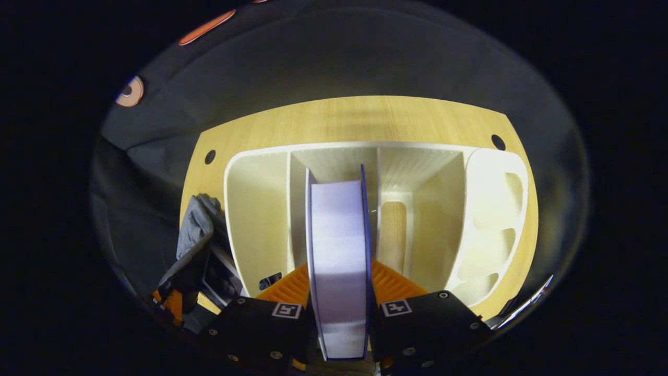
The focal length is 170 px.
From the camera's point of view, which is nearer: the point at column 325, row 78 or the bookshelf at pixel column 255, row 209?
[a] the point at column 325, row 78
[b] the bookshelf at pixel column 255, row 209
b

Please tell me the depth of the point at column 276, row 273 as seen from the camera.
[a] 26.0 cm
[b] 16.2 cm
a

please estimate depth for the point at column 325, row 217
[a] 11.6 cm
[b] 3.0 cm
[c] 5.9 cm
a

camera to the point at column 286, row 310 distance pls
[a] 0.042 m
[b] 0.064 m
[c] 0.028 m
b

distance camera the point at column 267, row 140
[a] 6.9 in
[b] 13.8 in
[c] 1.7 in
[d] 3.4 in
b

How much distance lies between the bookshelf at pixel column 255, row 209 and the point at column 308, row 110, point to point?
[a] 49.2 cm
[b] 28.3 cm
b

